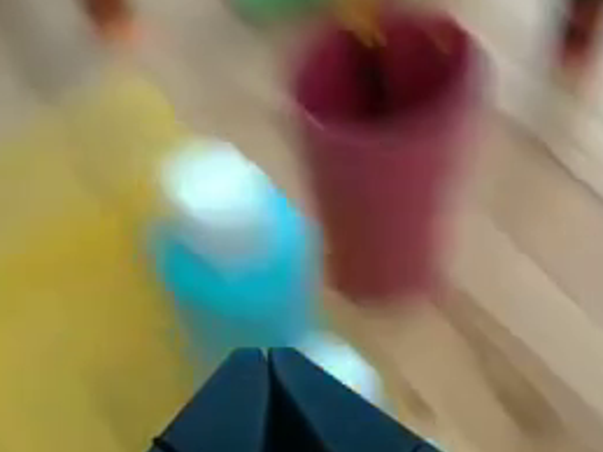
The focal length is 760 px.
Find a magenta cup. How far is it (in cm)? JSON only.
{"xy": [385, 99], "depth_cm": 32.9}
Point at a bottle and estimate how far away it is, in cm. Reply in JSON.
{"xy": [229, 243], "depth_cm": 21.9}
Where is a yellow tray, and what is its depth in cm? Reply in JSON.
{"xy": [22, 369], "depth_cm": 38.9}
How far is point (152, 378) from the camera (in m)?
0.37
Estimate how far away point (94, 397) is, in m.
0.37
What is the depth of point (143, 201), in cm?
44.3
